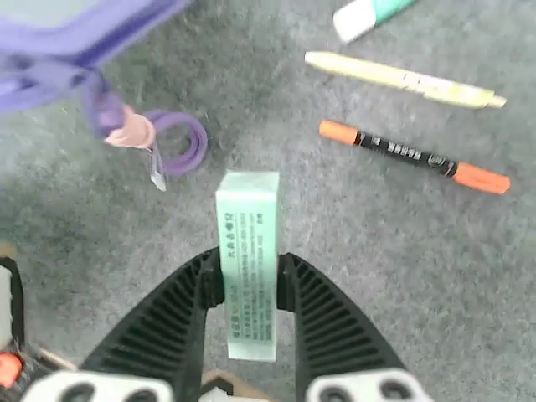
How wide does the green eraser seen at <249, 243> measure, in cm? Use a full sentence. For the green eraser seen at <249, 243>, the width is 1.8 cm.
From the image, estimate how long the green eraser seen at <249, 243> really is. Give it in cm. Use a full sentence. The length of the green eraser seen at <249, 243> is about 6.6 cm.
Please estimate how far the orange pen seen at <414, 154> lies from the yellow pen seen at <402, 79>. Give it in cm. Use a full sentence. The distance separating the orange pen seen at <414, 154> and the yellow pen seen at <402, 79> is roughly 5.4 cm.
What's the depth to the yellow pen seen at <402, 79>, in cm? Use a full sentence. The camera sees the yellow pen seen at <402, 79> at a depth of 27.2 cm.
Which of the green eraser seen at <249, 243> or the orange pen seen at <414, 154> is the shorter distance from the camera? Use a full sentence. Depth-wise, of the green eraser seen at <249, 243> and the orange pen seen at <414, 154>, the nearer is the green eraser.
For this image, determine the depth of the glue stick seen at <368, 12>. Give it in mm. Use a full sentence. The distance from the camera to the glue stick seen at <368, 12> is 260 mm.
